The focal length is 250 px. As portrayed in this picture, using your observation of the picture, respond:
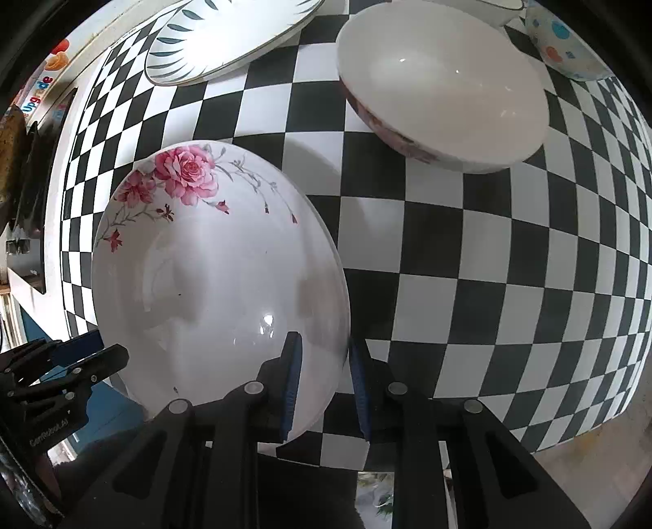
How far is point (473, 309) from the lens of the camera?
14.6 centimetres

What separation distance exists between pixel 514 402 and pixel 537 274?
109 millimetres

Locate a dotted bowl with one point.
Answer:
[567, 45]

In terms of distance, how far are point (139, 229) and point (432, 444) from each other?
217mm

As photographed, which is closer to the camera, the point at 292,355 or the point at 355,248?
the point at 292,355

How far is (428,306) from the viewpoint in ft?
0.493

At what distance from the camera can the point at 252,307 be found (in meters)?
0.156

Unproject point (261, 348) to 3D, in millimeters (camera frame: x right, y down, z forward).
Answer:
(-42, 48, 155)

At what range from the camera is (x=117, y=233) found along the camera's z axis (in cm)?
14.7

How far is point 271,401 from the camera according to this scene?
71 millimetres

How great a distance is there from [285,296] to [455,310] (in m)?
0.108

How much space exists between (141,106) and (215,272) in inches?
7.97

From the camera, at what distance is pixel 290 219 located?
12.4 centimetres

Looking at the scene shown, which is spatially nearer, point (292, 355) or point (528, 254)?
point (292, 355)

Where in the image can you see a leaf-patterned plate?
[228,41]

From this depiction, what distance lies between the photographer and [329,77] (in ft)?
0.459

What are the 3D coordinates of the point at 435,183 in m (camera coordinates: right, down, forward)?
(0.068, -0.057, 0.141)

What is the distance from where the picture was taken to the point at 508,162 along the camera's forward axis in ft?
0.277
